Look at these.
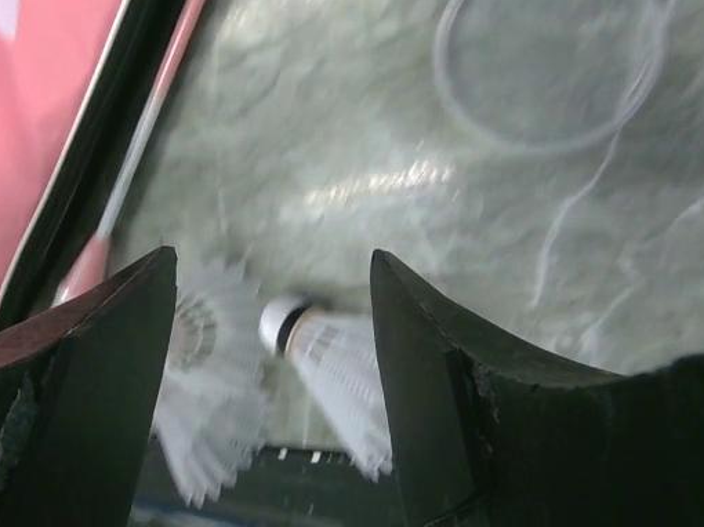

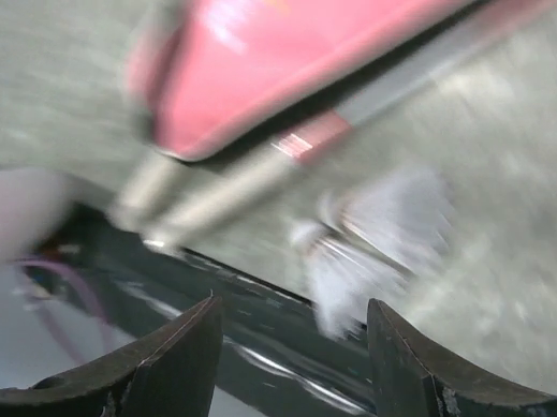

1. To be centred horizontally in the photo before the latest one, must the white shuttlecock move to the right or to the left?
Right.
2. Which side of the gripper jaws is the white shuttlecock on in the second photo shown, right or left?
Right.
